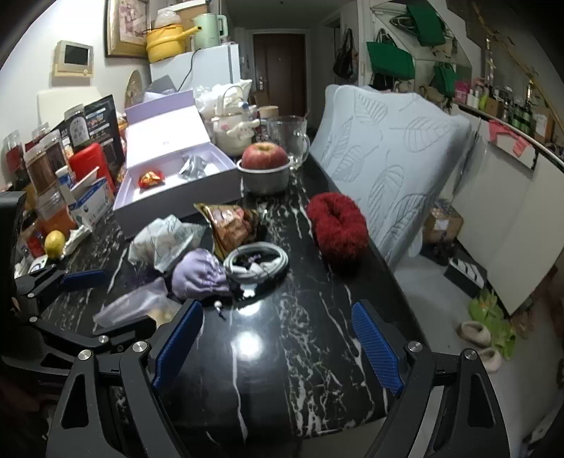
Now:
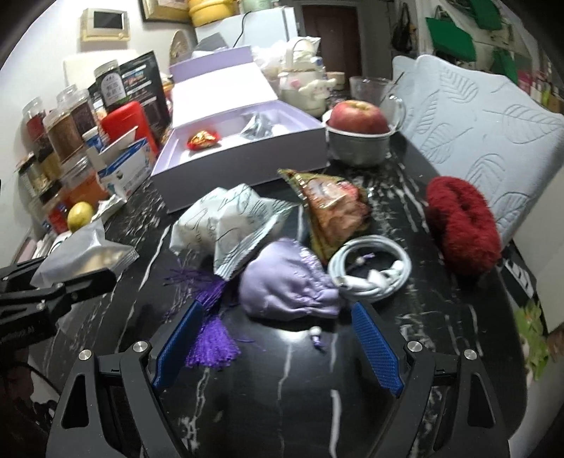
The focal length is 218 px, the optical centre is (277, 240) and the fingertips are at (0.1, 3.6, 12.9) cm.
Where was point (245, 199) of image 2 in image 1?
[173, 224]
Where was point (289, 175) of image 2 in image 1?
[201, 207]
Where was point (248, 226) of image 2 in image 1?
[174, 240]
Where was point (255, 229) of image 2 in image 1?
[179, 242]
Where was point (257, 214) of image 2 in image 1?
[180, 233]
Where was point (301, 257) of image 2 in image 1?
[206, 258]
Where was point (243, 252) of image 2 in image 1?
[172, 257]
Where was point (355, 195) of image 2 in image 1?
[242, 216]
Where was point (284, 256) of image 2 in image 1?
[196, 258]
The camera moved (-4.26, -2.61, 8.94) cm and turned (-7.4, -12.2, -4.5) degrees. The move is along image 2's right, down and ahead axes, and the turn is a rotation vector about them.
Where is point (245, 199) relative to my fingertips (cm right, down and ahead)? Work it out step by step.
In image 1: (173, 224)
Lens distortion: too large to triangulate
Estimated depth ≈ 15.2 cm
Right of the camera = (x - centre x) · depth / focal length = (245 - 277) · 15.2 / 218 = -2.2 cm
Down from the camera = (y - centre y) · depth / focal length = (199 - 240) · 15.2 / 218 = -2.9 cm
From the fingertips = (right, down, depth) - fingertips = (-2.2, -2.9, 15.2) - (0.1, 3.6, 12.9) = (-2.3, -6.5, 2.3) cm
Would the fingertips close on that exact spot? no
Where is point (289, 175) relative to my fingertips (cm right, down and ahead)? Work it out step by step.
In image 1: (201, 207)
Lens distortion: too large to triangulate
Estimated depth ≈ 16.6 cm
Right of the camera ≈ 0.9 cm
Down from the camera ≈ -5.1 cm
From the fingertips = (right, down, depth) - fingertips = (0.9, -5.1, 16.6) - (0.1, 3.6, 12.9) = (0.8, -8.7, 3.7) cm
Would the fingertips close on that exact spot? no
